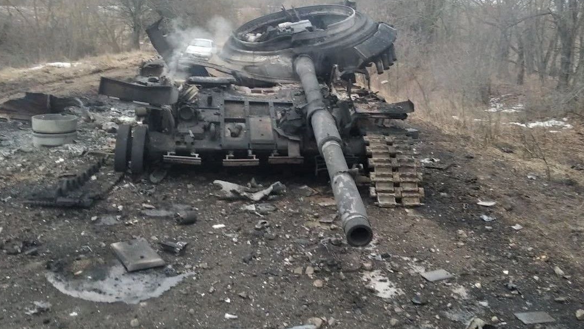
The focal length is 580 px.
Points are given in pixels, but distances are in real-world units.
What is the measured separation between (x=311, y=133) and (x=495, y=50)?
39.1 ft

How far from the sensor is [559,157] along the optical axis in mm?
9466

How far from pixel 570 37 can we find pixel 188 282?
11855mm

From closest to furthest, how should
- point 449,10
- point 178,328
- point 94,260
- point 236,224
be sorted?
point 178,328, point 94,260, point 236,224, point 449,10

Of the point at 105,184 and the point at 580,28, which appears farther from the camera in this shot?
the point at 580,28

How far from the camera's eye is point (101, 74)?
55.7 ft

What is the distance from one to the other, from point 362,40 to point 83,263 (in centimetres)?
520

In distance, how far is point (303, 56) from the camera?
829 centimetres

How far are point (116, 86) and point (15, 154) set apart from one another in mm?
2718

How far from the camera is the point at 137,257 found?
5052mm

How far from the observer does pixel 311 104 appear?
6788mm

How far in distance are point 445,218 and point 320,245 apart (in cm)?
168

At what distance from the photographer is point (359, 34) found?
27.9 feet

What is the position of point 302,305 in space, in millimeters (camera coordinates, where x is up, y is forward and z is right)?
(-1052, 4373, 76)

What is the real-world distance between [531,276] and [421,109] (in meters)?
8.95

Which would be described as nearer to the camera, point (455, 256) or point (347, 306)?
point (347, 306)

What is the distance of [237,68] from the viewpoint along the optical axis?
8676mm

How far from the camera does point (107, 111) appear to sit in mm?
11768

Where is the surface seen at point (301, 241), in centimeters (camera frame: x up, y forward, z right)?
(-74, 558, 9)

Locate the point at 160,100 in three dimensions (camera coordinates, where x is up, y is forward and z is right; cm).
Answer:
(73, 667, -150)

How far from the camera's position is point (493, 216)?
21.0 feet

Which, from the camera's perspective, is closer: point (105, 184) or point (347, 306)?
point (347, 306)

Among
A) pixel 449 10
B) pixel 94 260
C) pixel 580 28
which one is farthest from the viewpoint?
pixel 449 10
